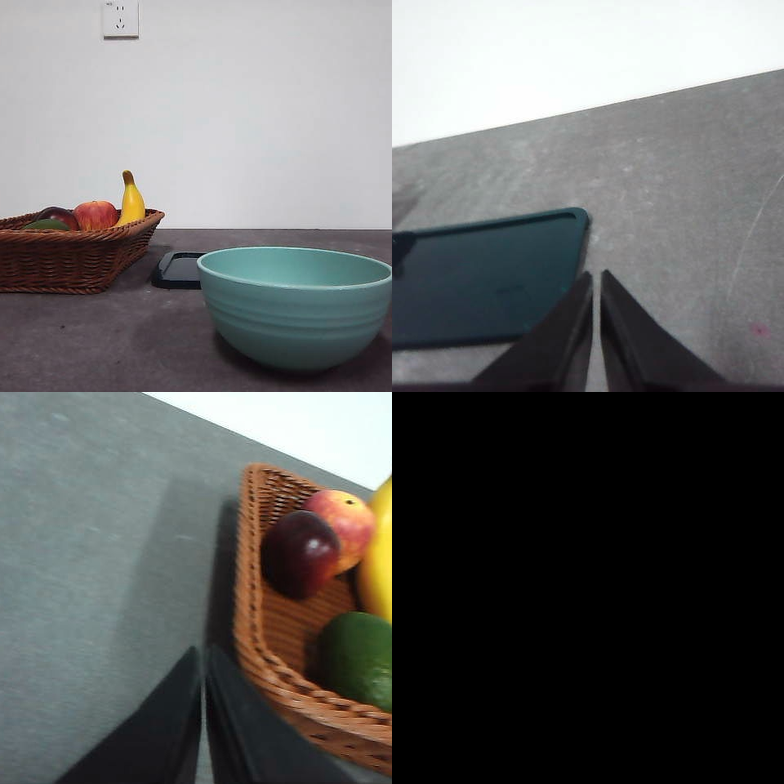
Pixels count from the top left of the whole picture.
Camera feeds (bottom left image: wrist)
**How far is it, along the gripper's heading, from the fingertips to the dark red-purple fruit located at (299, 553)?**
22 cm.

**my fingertips and the red apple located at (344, 524): how far apart?**
29 cm.

**the yellow banana located at (389, 564) or the wicker basket located at (267, 671) closer to fingers**
The wicker basket.

**Is the dark red-purple fruit located at (299, 553) right of the gripper or left of it?**
Right.

